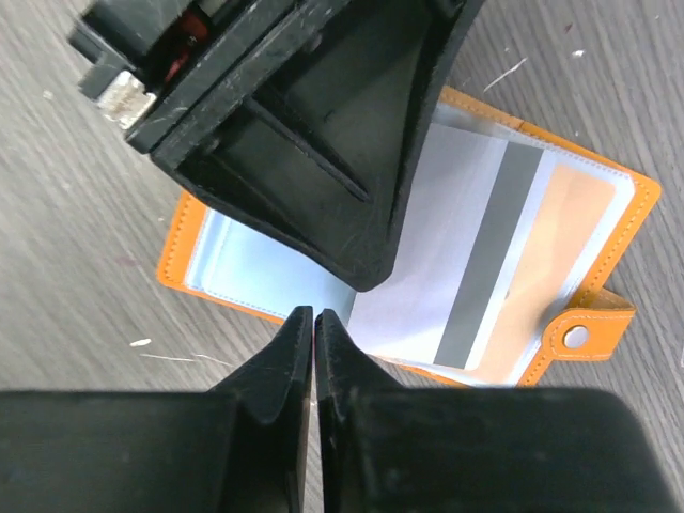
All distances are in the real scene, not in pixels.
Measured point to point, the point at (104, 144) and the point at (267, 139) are 3.5 inches apart.
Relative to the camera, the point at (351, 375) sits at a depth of 3.5 inches.
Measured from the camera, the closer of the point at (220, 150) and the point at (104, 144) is the point at (220, 150).
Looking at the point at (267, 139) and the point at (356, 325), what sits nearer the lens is the point at (267, 139).
